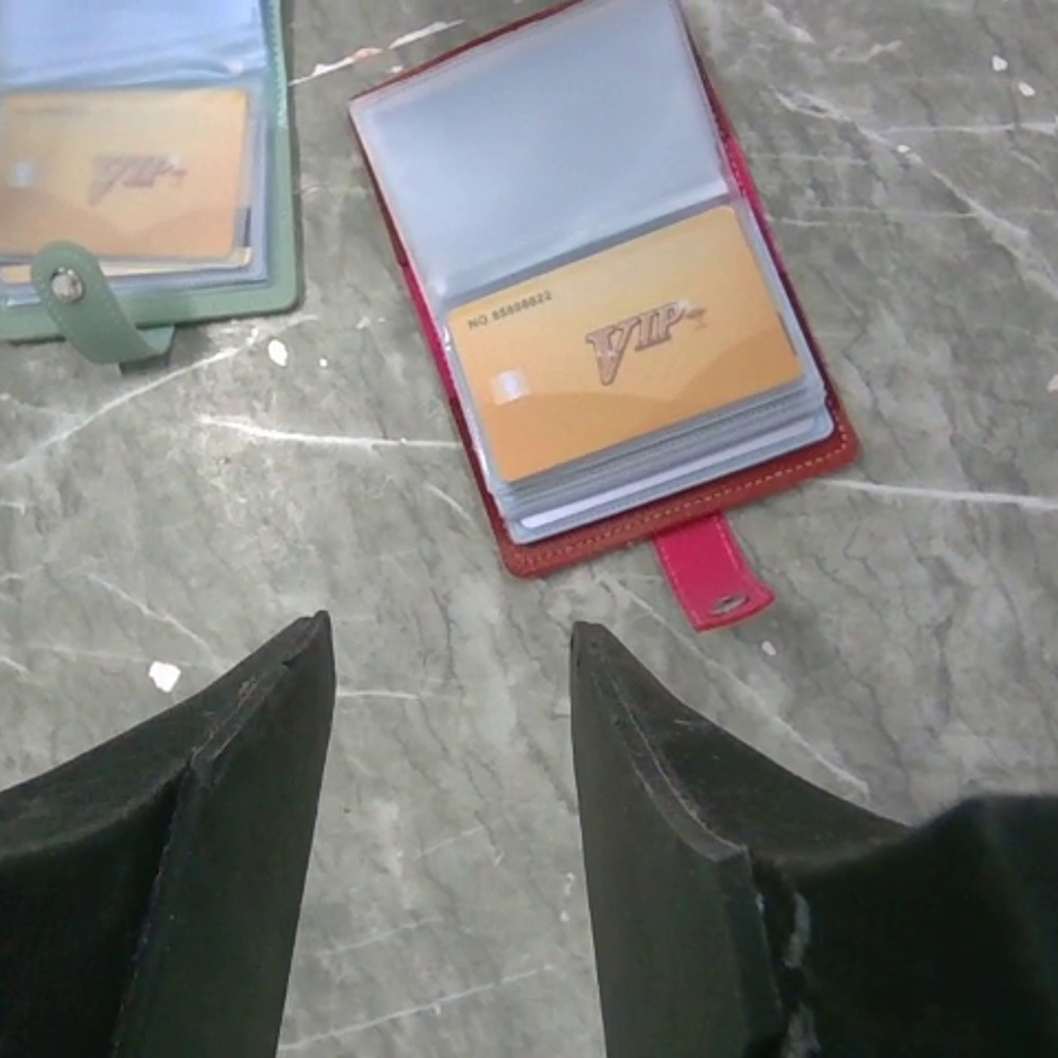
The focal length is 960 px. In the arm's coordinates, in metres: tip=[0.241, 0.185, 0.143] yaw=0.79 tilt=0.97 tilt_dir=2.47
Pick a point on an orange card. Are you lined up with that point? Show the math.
Orange card: pixel (622, 344)
Going straight down, the gripper lands at: (536, 630)
Gap right in the picture ≈ 0.027 m
Gap up in the picture ≈ 0.078 m
Picture right, in the arm's axes = (cos(yaw), sin(yaw)) = (cos(0.79), sin(0.79)) = (0.704, 0.710)
Picture up, in the arm's axes = (-sin(yaw), cos(yaw)) = (-0.710, 0.704)
Move = gap right × picture right + gap up × picture up = 0.027 × (0.704, 0.710) + 0.078 × (-0.710, 0.704) = (-0.036, 0.074) m
New position = tip + move = (0.241, 0.185) + (-0.036, 0.074) = (0.205, 0.259) m
Distance to move = √((-0.036)² + 0.074²) = 0.082 m
Lined up (within 0.02 m)? 0.082 ≥ 0.02, so no
